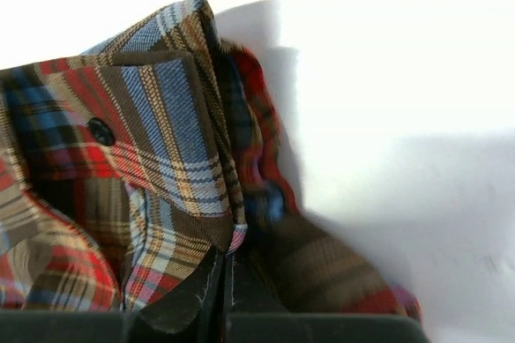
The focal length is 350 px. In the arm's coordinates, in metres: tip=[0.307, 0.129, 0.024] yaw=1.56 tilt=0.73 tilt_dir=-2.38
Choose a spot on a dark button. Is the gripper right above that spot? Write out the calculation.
Dark button: at (96, 126)
Spot straight below the gripper: (237, 244)
Error right in the picture ≈ -0.042 m
Error up in the picture ≈ 0.053 m
Picture right, in the arm's axes = (cos(yaw), sin(yaw)) = (cos(1.56), sin(1.56)) = (0.011, 1.000)
Picture up, in the arm's axes = (-sin(yaw), cos(yaw)) = (-1.000, 0.011)
Move = error right × picture right + error up × picture up = -0.042 × (0.011, 1.000) + 0.053 × (-1.000, 0.011) = (-0.053, -0.041) m
Goal = tip + move = (0.307, 0.129) + (-0.053, -0.041) = (0.254, 0.088) m
Length of the move = √((-0.053)² + (-0.041)²) = 0.067 m
Lined up (within 0.02 m)? 0.067 ≥ 0.02, so no
